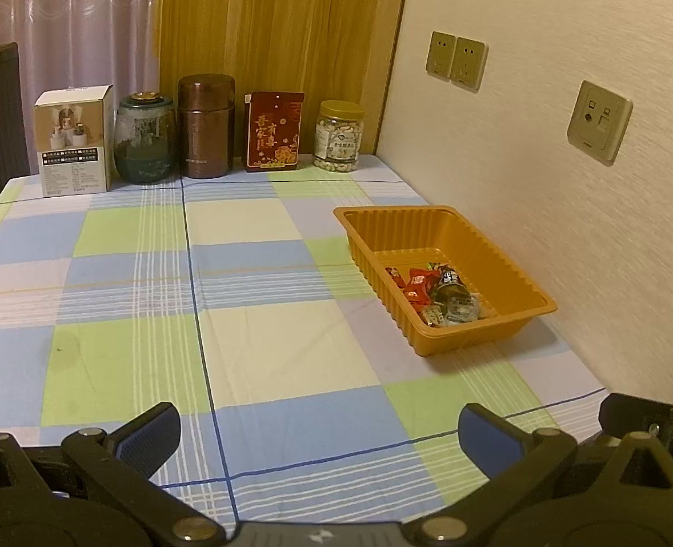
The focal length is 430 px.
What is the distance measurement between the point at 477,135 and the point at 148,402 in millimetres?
637

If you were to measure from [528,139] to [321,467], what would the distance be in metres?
0.53

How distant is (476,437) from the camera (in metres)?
0.12

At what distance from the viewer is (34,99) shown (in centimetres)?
124.0

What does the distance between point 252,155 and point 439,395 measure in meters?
0.59

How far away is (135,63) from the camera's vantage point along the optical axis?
1350mm

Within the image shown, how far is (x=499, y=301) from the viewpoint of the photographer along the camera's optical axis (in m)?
0.57

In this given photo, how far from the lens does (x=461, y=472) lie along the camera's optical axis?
0.35 metres

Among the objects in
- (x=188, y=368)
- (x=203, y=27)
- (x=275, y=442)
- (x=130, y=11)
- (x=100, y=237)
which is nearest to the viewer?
(x=275, y=442)

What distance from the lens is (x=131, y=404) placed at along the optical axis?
36.2 centimetres

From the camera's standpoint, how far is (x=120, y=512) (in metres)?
0.06

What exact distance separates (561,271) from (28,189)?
3.114ft

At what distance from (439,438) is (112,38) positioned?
162.3cm

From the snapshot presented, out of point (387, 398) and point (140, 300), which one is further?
point (140, 300)

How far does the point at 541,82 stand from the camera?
20.76 inches

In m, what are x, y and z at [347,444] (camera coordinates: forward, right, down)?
(0.367, 0.011, 0.155)

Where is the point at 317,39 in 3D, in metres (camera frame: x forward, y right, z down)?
(0.804, -0.034, -0.495)

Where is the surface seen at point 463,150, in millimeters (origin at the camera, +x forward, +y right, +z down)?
(720, 227, -222)

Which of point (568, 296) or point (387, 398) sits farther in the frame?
point (568, 296)

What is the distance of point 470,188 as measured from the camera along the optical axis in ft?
2.34

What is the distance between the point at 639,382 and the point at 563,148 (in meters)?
0.32

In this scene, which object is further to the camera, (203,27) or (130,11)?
(130,11)

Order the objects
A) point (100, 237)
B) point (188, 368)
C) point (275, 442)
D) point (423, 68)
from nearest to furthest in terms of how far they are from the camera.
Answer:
point (275, 442)
point (188, 368)
point (100, 237)
point (423, 68)
